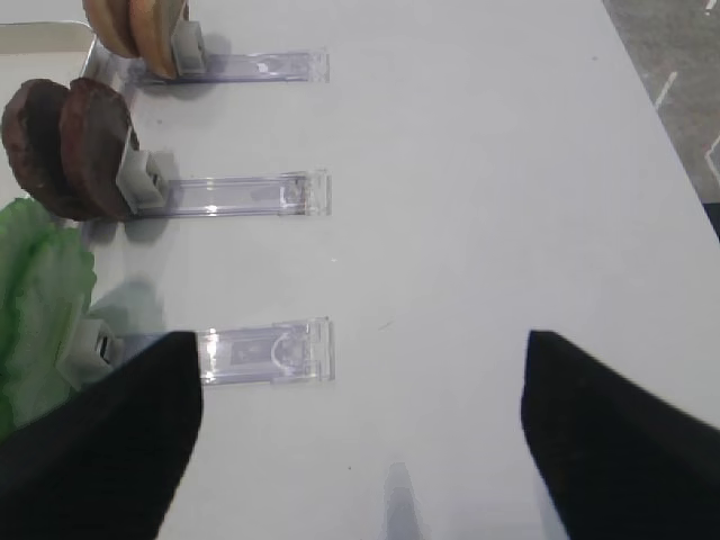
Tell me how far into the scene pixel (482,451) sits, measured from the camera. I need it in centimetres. around 30.8 centimetres
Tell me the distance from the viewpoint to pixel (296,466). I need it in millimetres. around 305 millimetres
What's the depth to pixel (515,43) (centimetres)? around 50.8 centimetres
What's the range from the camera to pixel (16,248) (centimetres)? around 25.0 centimetres
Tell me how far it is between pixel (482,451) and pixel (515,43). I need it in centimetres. around 37.1 centimetres
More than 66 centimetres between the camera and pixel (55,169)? no
